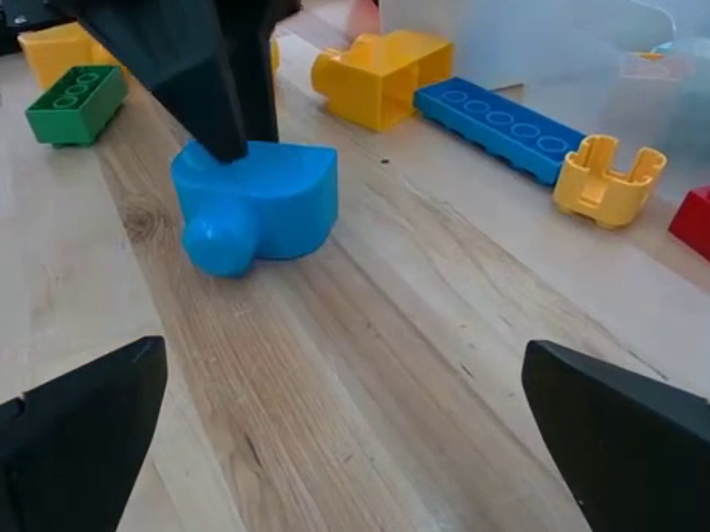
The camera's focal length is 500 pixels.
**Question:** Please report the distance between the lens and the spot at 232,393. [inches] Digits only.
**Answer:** 6.2

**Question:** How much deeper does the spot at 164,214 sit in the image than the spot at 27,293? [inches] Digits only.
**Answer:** 1.5

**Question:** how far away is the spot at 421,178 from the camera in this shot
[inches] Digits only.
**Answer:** 9.7

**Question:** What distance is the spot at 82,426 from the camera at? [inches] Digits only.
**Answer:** 2.7

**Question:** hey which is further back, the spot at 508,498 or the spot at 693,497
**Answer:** spot at 508,498

